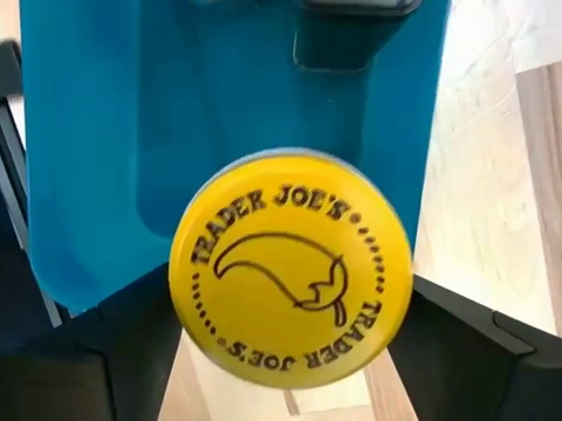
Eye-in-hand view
Q1. Does the point at x=8, y=303 appear deeper in the image than the point at x=261, y=209?
(a) No
(b) Yes
A1. b

Q2. Report the depth value at the jar seen at x=289, y=277.
(a) 2.9 inches
(b) 1.4 inches
A2. a

Q3. What is the distance between the point at x=398, y=340 and the jar seen at x=289, y=277, measured point to point, in inches?
A3. 1.4 inches

Q4. How far off is the point at x=398, y=340 from whoever took this picture?
(a) 3.5 inches
(b) 2.1 inches
(c) 1.2 inches
(d) 6.0 inches
A4. a

Q5. how far between the point at x=8, y=303 and the point at x=364, y=180
(a) 41.0 inches
(b) 20.0 inches
(c) 4.8 inches
(d) 9.8 inches
A5. b

Q6. If you measured straight from the point at x=275, y=364 to the point at x=430, y=366 with a ruler, what would you get?
(a) 1.2 inches
(b) 2.7 inches
A6. a

Q7. depth of the point at x=364, y=180
(a) 4.6 inches
(b) 2.9 inches
(c) 7.5 inches
A7. b

